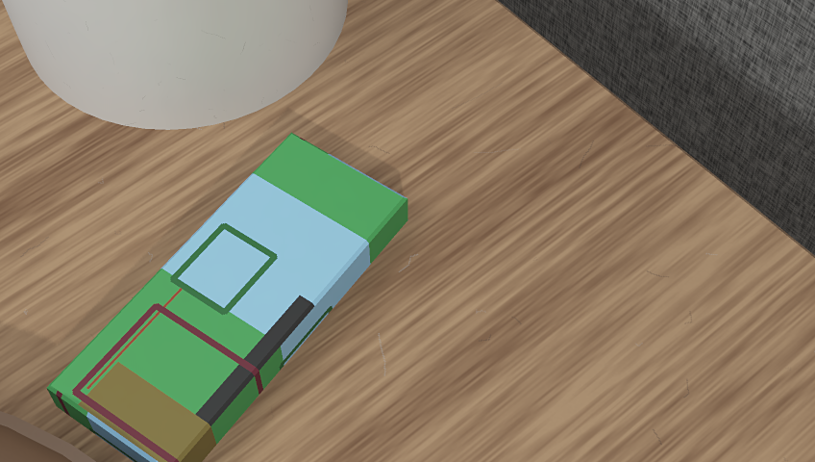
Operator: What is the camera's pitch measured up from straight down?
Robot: 34°.
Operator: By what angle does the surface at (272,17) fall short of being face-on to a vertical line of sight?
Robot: 89°.
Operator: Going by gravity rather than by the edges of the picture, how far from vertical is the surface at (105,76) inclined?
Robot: 2°.
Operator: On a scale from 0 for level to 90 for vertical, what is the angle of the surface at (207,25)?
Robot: 90°.
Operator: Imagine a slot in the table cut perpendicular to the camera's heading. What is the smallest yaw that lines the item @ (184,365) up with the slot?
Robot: 55°.
